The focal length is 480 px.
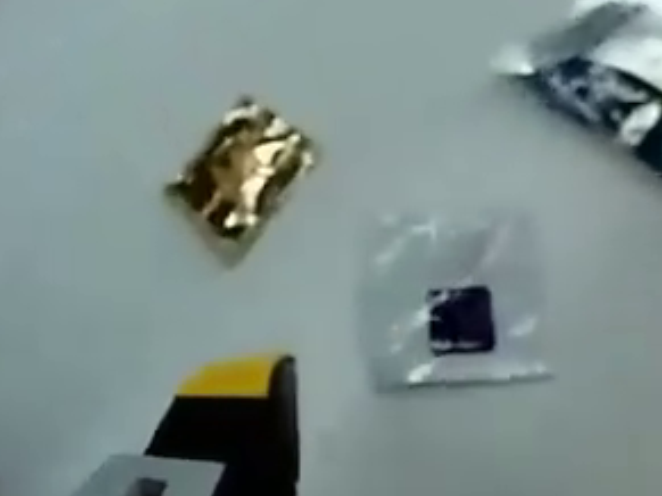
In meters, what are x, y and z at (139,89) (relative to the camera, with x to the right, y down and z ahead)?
(-0.128, -0.087, 0.279)

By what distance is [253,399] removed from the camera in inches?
3.86

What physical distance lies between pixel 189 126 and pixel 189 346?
113 millimetres

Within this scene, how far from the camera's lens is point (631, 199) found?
5.85 inches

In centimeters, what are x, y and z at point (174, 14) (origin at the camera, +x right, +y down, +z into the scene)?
(-12.4, -14.9, 30.3)

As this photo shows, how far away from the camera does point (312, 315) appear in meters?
0.181

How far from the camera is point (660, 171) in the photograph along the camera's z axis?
0.476 ft

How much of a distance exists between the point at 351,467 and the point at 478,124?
14.1 centimetres

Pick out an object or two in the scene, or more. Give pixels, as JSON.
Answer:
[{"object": "small clear sachet", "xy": [460, 306]}]

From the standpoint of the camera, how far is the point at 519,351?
0.148m

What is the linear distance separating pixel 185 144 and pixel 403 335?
0.491ft

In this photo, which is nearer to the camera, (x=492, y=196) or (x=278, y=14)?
(x=492, y=196)

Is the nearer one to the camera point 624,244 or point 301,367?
point 624,244

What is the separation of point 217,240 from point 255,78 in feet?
0.289

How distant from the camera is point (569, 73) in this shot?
0.173m

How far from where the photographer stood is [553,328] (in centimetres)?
14.6

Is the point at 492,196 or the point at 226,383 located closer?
the point at 226,383

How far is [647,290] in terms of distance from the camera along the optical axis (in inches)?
5.36
